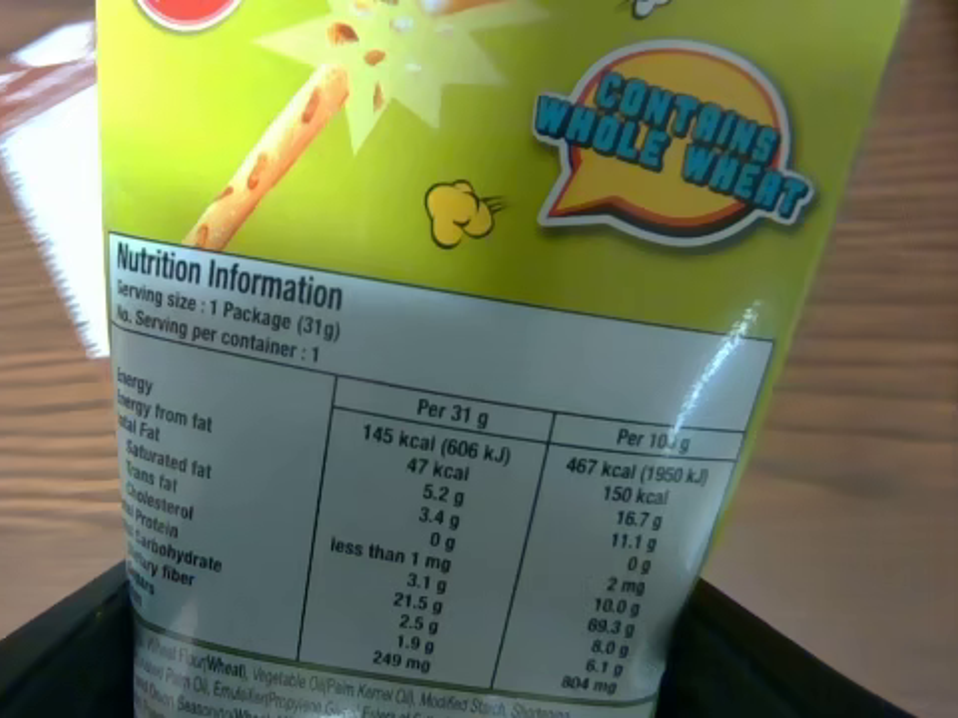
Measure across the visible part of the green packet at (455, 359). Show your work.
Real size ≈ 7.2 cm
Endpoints: (112, 359), (781, 359)
Apparent size = 781 − 112 = 669 px
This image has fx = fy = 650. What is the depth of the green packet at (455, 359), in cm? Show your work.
Distance = focal length × real size / apparent size = 650 × 7.2 / 669 = 7.0 cm
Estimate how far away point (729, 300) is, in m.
0.065
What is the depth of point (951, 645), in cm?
23.0
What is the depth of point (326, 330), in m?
0.069
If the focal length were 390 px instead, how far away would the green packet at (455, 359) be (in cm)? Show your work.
Distance = focal length × real size / apparent size = 390 × 7.2 / 669 = 4.2 cm
